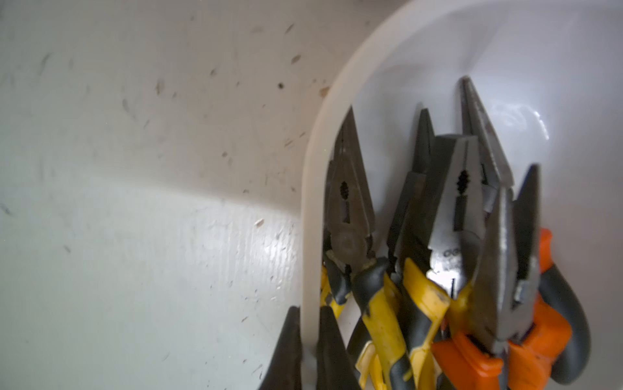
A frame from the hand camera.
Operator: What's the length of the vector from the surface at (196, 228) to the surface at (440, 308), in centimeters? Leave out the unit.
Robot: 13.0
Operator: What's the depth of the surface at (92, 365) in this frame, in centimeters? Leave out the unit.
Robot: 15.1
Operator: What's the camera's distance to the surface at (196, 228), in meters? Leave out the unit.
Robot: 0.126
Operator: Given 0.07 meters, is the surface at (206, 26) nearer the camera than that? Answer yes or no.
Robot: no
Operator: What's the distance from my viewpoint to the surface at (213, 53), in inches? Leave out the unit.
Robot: 4.0
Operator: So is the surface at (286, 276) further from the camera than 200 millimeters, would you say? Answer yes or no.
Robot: no
